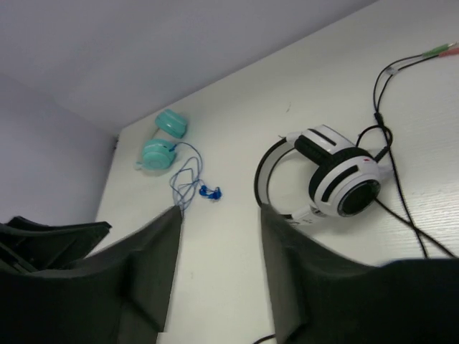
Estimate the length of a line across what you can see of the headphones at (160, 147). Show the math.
Physical span ≈ 16.1 cm
Edge pixels: (151, 170), (176, 113)
Span in pixels = √((176 − 151)² + (170 − 113)²) = 62 px
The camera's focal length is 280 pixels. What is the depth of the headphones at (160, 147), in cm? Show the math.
Distance = focal length × physical span ÷ span in pixels = 280 × 16.1 ÷ 62 = 72.7 cm
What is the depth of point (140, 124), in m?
0.940
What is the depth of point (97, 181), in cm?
96.8
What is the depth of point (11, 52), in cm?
73.3
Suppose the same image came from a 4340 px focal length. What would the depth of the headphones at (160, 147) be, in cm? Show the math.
Distance = focal length × physical span ÷ span in pixels = 4340 × 16.1 ÷ 62 = 1127.0 cm
